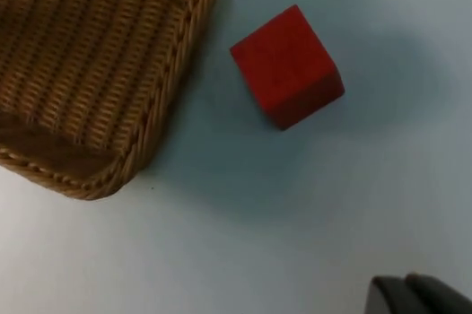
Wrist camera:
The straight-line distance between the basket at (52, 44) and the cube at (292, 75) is 22.1 centimeters.
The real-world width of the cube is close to 4.8 centimeters.
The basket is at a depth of 44.8 centimeters.
